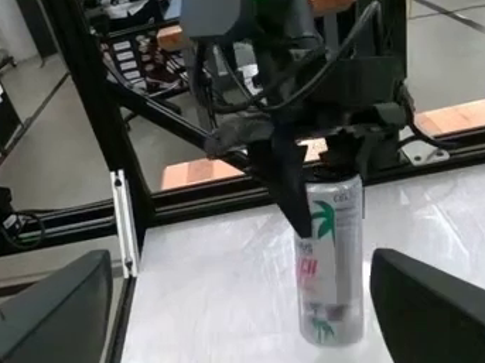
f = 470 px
my fingertips and the canned beverage, less than 40 centimetres apart? Return a boolean. True
